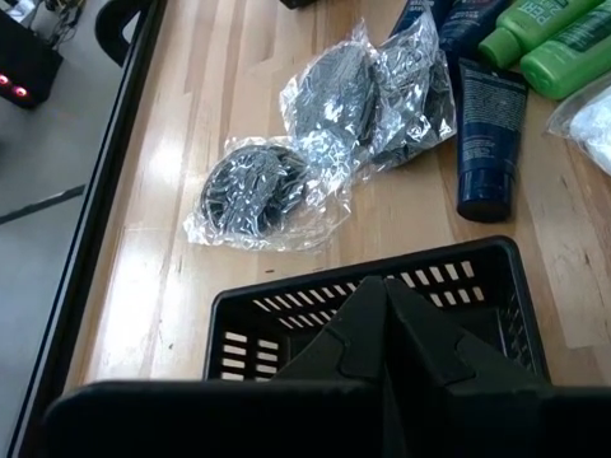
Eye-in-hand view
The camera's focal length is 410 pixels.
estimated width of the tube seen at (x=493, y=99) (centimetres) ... 3.4
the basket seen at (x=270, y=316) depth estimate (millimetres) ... 233
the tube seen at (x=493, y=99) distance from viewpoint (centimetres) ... 23.1
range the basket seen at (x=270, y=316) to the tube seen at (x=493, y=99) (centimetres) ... 17.5
